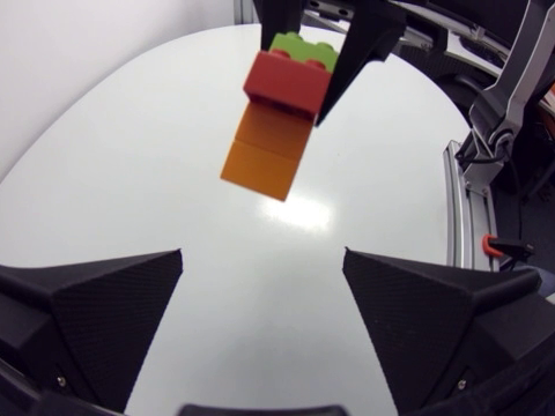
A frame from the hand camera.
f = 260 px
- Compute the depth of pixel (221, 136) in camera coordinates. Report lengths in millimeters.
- about 429 mm
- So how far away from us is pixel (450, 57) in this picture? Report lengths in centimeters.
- about 88.1 cm
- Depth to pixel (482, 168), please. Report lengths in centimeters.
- about 31.9 cm
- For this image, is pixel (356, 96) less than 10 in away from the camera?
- no
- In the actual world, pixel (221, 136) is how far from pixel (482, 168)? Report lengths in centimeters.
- about 44.2 cm
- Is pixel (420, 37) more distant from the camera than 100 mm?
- yes
